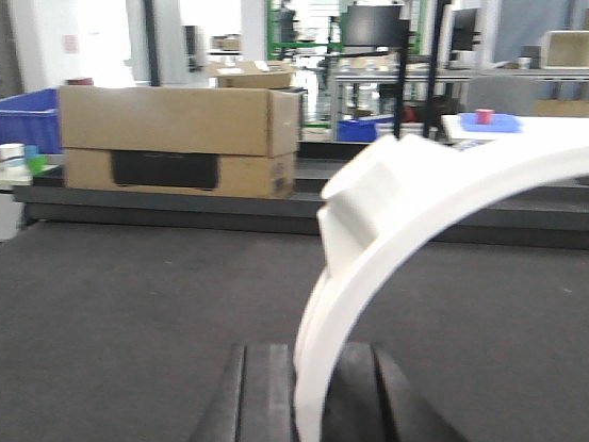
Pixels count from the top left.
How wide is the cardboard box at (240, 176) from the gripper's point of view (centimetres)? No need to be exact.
Approximately 8 centimetres.
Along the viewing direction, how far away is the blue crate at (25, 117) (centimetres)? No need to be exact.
Depth: 174 centimetres.
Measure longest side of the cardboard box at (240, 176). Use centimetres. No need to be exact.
About 49 centimetres.
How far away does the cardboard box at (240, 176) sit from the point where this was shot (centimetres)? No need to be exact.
Looks like 109 centimetres.
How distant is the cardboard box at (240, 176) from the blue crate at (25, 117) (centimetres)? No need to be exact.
That's roughly 105 centimetres.
